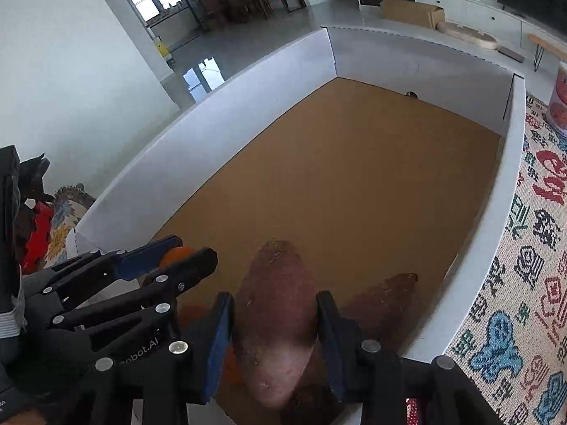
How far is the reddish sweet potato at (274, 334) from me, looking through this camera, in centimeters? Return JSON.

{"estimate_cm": 9.8}

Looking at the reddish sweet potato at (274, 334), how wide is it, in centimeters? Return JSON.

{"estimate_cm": 3.5}

